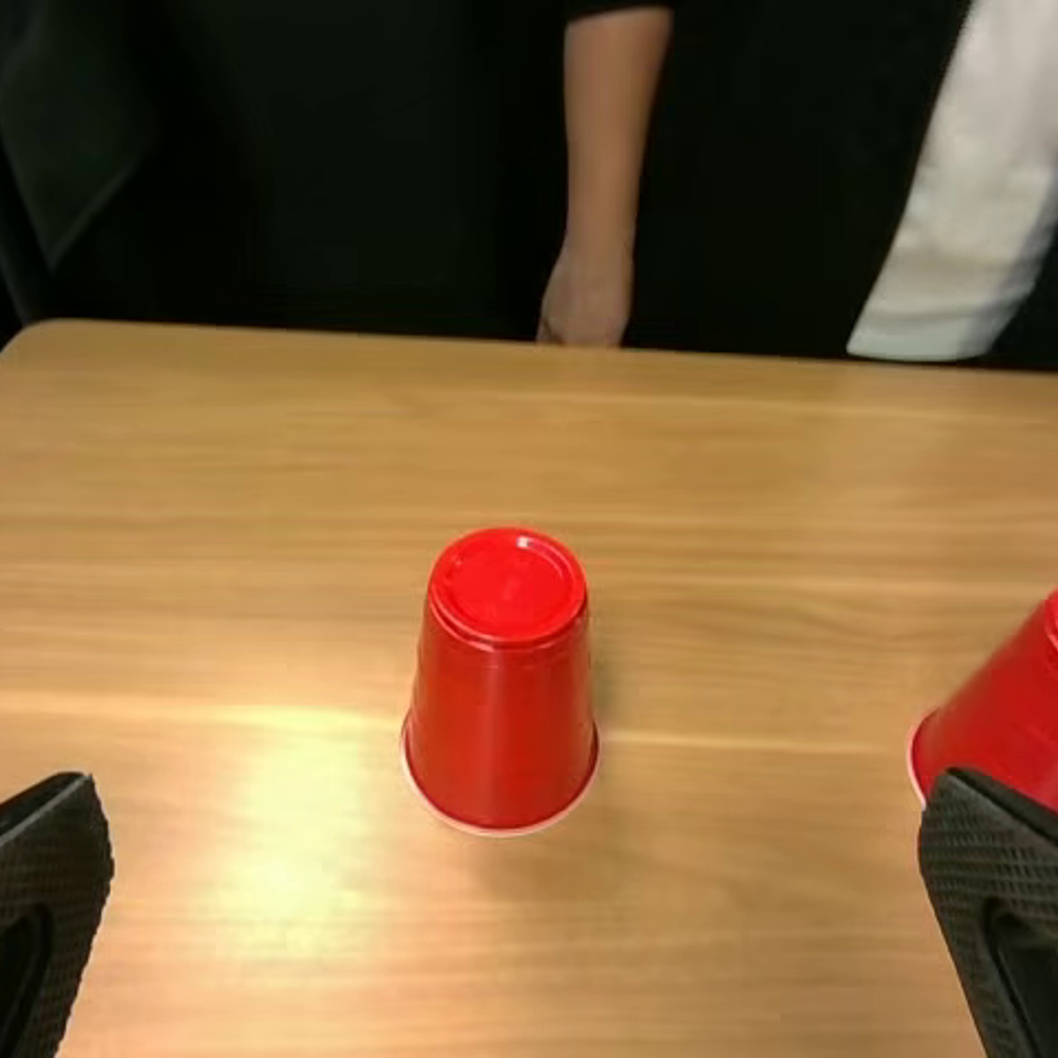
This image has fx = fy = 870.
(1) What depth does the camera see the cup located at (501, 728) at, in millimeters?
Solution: about 347 millimeters
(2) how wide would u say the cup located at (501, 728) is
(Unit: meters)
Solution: about 0.072 meters
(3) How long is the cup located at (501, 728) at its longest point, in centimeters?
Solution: about 13.6 centimeters
